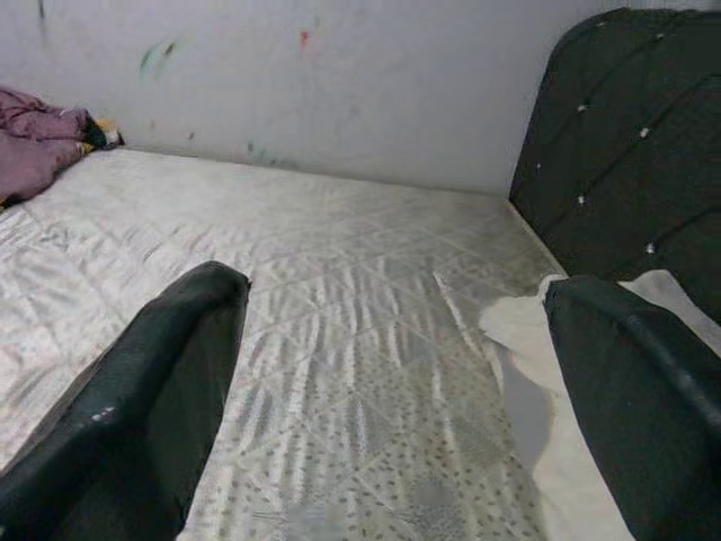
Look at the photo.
closest to cam between the spot at pixel (408, 251) and the spot at pixel (290, 375)? Tell me briefly. -> Going with the spot at pixel (290, 375).
From the camera, how far is the spot at pixel (631, 26)? A rough figure will do. Tell me briefly. -> About 98 centimeters from the camera.
How far is the spot at pixel (185, 191) away from the spot at pixel (615, 264)? A rough figure will do. Answer in a sentence. -> It's about 101 centimeters.
